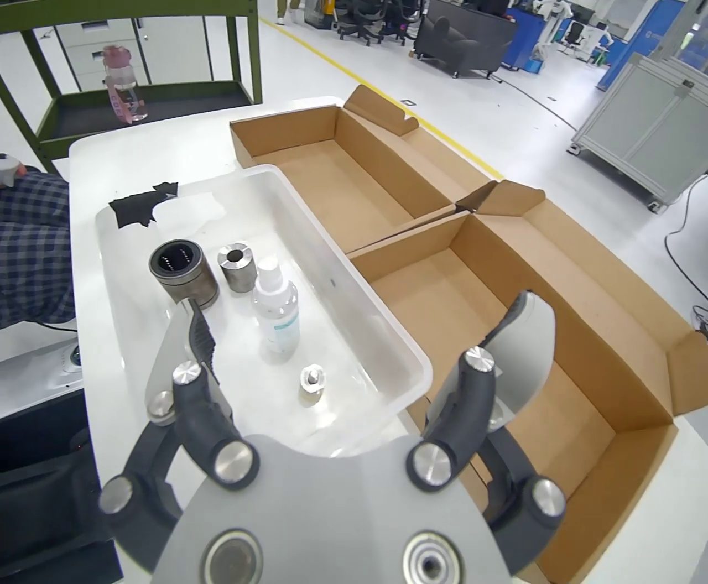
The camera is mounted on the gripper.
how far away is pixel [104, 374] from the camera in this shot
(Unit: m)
0.257 m

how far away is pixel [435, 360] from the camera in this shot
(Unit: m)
0.302 m

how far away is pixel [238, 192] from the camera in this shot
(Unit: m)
0.316 m

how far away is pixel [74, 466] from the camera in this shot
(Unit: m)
0.437 m

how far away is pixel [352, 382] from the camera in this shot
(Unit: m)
0.282 m

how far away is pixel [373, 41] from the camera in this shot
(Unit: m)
3.175 m

